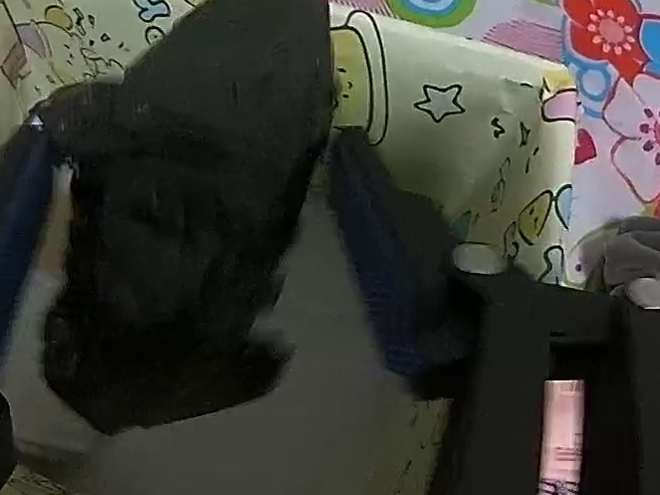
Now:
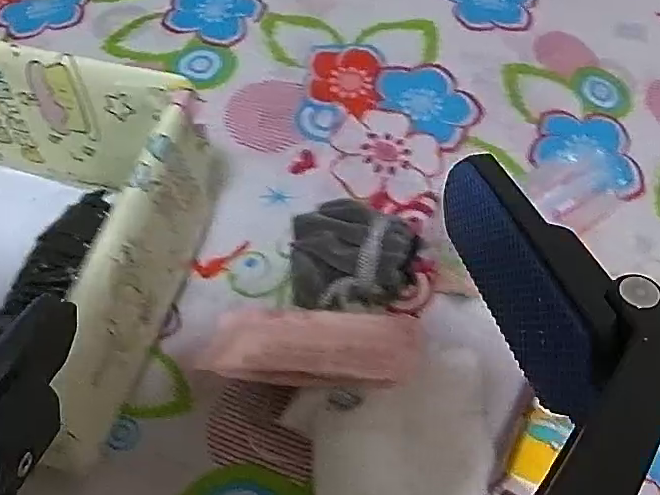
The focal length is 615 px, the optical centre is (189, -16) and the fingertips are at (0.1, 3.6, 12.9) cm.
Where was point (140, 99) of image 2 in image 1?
[481, 95]
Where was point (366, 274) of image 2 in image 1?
out of view
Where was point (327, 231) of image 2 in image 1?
[652, 269]
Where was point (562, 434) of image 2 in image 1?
out of view
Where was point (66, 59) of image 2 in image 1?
[362, 23]
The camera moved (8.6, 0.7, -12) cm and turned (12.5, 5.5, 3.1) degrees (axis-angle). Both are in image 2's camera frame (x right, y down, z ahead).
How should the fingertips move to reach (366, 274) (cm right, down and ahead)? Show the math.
Match in image 1: out of view, so can't triangulate
Depth by eye ≈ 23.5 cm
Right of the camera ≈ 7.6 cm
Down from the camera ≈ 12.4 cm
From the fingertips = (right, down, depth) - fingertips = (7.6, 12.4, 23.5) - (0.1, 3.6, 12.9) = (7.5, 8.8, 10.6) cm
Between the fingers? no
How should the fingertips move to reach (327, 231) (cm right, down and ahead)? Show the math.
Match in image 1: (652, 269)
Lens distortion: too large to triangulate
Depth by eye ≈ 25.8 cm
Right of the camera ≈ 6.2 cm
Down from the camera ≈ 11.2 cm
From the fingertips = (right, down, depth) - fingertips = (6.2, 11.2, 25.8) - (0.1, 3.6, 12.9) = (6.1, 7.6, 12.9) cm
Between the fingers? no
